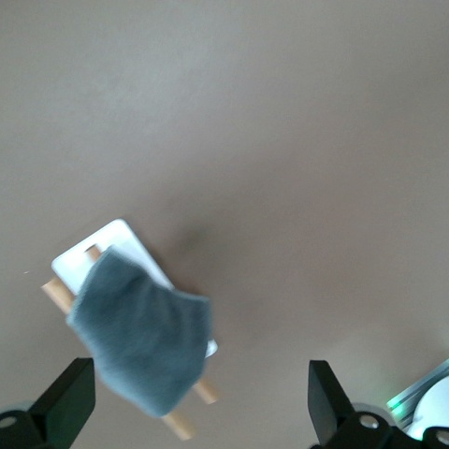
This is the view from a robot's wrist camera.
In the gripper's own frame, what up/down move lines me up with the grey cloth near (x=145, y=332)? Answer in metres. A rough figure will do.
The gripper should go 0.07 metres down.
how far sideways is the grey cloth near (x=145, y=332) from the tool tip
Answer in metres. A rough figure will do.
Something like 0.08 metres to the left.
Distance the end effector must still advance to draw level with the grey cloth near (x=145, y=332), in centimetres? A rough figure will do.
Something like 22 centimetres.
